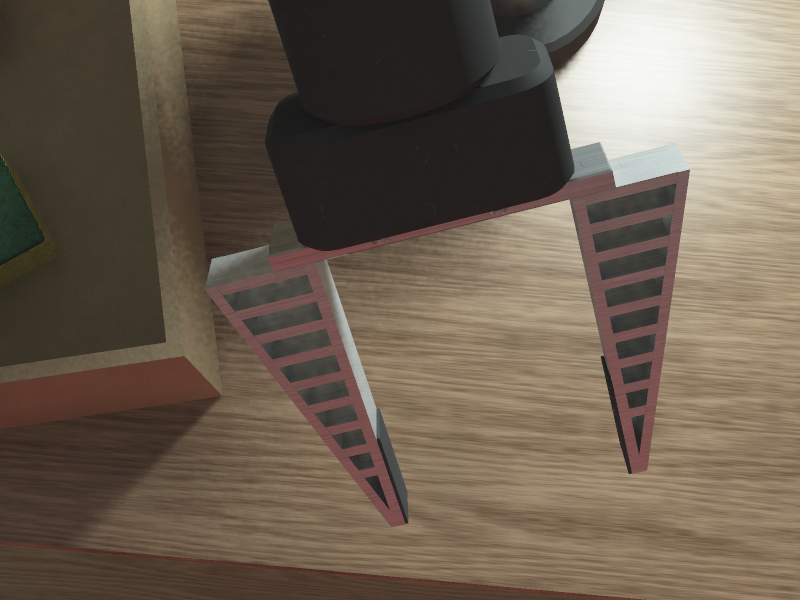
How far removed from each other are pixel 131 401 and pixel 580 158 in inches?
15.13

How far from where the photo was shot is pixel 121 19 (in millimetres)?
747

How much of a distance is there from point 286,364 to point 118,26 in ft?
1.43

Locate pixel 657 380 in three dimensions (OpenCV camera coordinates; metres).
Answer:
(0.079, 0.025, 0.381)

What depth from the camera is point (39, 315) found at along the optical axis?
0.70 m

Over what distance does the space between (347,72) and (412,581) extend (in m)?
0.42

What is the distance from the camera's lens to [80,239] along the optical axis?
715 millimetres

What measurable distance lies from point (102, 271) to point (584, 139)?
28.9 centimetres

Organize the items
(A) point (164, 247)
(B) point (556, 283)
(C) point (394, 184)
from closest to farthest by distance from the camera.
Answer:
(C) point (394, 184) → (A) point (164, 247) → (B) point (556, 283)

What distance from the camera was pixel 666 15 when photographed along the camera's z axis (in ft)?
2.45

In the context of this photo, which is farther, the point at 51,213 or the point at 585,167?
the point at 51,213

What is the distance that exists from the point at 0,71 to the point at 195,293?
0.679 ft

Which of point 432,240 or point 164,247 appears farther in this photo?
point 432,240

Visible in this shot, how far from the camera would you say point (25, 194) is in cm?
70.6

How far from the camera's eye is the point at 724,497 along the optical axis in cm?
68.1

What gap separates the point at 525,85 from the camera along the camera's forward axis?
322 millimetres

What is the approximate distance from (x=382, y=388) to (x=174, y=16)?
252 millimetres

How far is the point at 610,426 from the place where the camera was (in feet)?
2.27

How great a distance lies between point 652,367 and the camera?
1.242 feet

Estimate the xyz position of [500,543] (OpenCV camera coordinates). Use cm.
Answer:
(5.5, 13.2, 67.7)

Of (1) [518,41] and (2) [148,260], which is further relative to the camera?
(2) [148,260]

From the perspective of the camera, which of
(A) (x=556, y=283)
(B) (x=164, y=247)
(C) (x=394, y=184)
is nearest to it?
(C) (x=394, y=184)

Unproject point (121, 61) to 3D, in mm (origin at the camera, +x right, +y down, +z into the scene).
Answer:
(-166, -142, 740)
